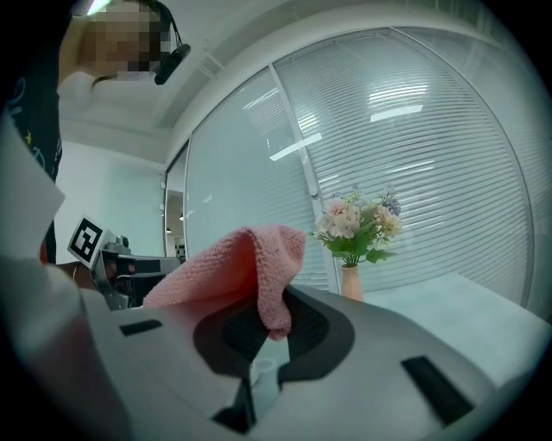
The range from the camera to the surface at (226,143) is 78.9 centimeters.
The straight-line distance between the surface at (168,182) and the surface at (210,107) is 133.6 centimeters.
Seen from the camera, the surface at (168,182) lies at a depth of 164.1 centimeters.
